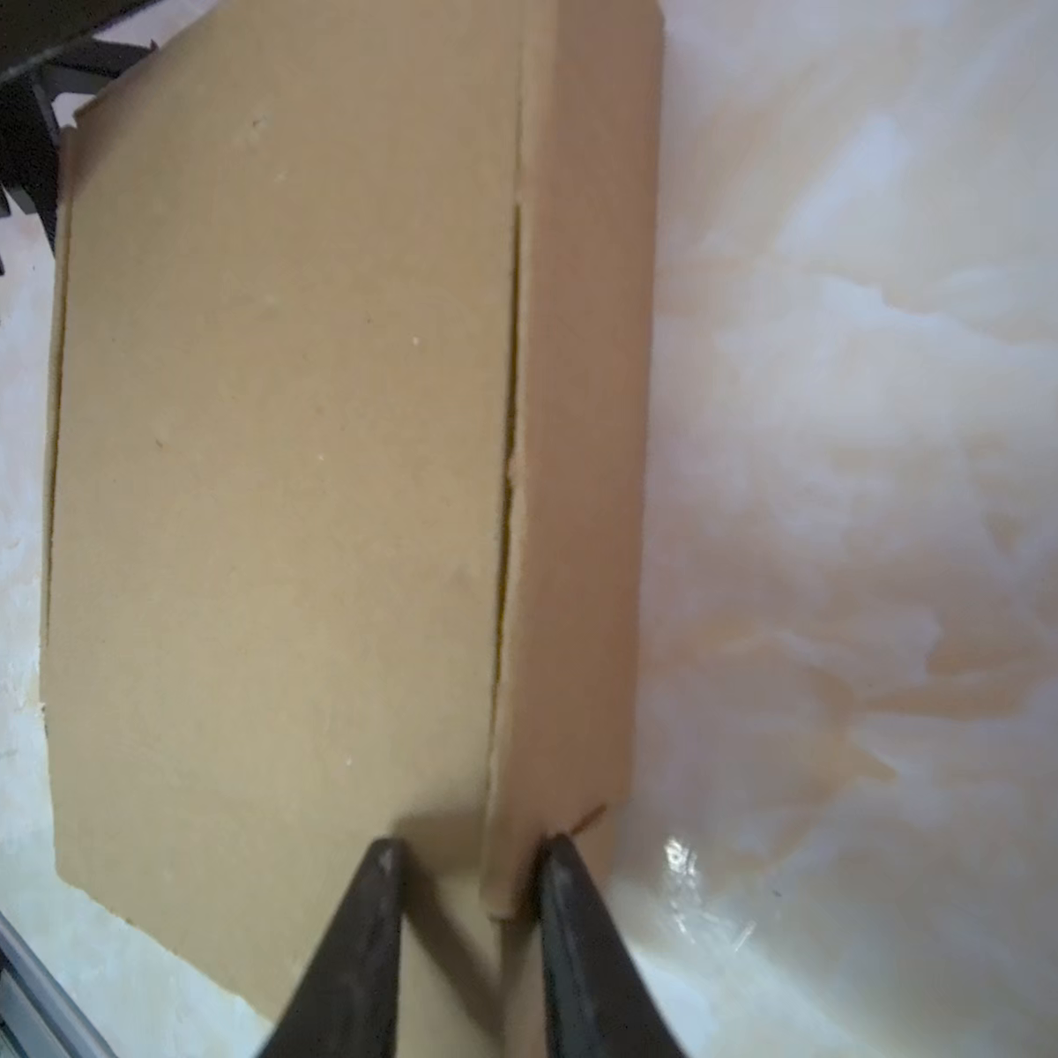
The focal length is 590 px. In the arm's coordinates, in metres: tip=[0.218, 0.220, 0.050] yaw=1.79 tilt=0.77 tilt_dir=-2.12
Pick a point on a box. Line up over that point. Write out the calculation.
Box: pixel (284, 460)
Where the gripper would land: (460, 870)
Offset right in the picture ≈ -0.037 m
Offset up in the picture ≈ 0.064 m
Picture right, in the arm's axes = (cos(yaw), sin(yaw)) = (cos(1.79), sin(1.79)) = (-0.217, 0.976)
Picture up, in the arm's axes = (-sin(yaw), cos(yaw)) = (-0.976, -0.217)
Move = offset right * picture right + offset up * picture up = -0.037 * (-0.217, 0.976) + 0.064 * (-0.976, -0.217) = (-0.054, -0.050) m
New position = tip + move = (0.218, 0.220) + (-0.054, -0.050) = (0.164, 0.170) m
Distance to move = sqrt((-0.054)^2 + (-0.050)^2) = 0.074 m
Lined up before the move (within 0.02 m)? 0.074 >= 0.02, so no
